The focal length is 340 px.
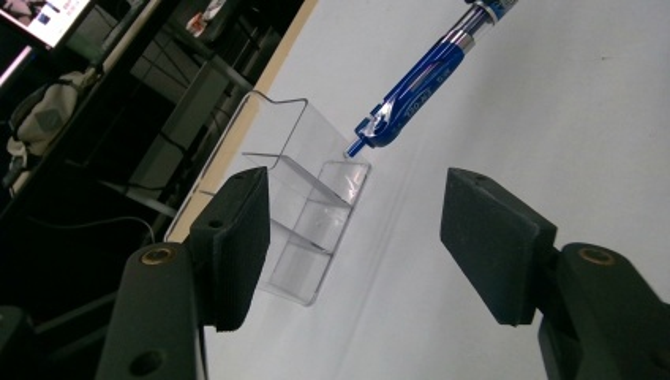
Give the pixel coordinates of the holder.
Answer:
(305, 230)

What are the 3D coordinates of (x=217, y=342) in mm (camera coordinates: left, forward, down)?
(105, 302, 135)

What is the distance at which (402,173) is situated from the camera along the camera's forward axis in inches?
10.50

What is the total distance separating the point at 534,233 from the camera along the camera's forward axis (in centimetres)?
6.5

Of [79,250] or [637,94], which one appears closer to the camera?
[637,94]

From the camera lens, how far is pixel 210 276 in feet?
0.249

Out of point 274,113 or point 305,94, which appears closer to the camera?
point 274,113

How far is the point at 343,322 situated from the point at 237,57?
7.700 ft

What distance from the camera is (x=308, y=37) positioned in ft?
1.587

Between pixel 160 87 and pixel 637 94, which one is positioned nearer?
pixel 637 94

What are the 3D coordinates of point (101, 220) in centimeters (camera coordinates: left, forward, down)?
(103.3, 150.6, 13.5)

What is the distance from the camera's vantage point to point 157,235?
5.786ft

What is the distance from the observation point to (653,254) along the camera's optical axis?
15.5 centimetres

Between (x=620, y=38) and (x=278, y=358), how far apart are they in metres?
0.314

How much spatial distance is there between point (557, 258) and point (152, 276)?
79 mm

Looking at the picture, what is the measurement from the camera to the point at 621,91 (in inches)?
7.76

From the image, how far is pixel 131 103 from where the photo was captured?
164.5 centimetres

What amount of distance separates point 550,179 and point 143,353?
21.5 cm
